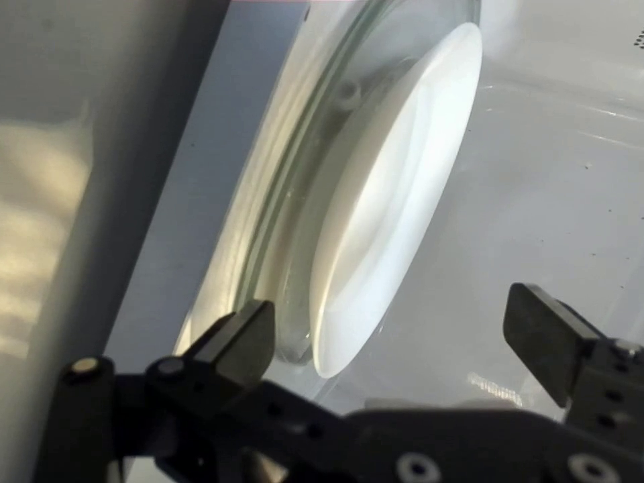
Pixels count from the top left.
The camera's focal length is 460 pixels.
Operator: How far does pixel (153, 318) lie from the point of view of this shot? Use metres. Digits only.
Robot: 0.150
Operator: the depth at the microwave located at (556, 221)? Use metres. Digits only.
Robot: 0.361
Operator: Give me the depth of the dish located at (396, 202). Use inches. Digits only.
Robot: 11.3
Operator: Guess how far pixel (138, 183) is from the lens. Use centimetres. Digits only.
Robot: 16.0
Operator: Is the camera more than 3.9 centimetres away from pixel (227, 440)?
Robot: Yes.
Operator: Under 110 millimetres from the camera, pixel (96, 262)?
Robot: No.
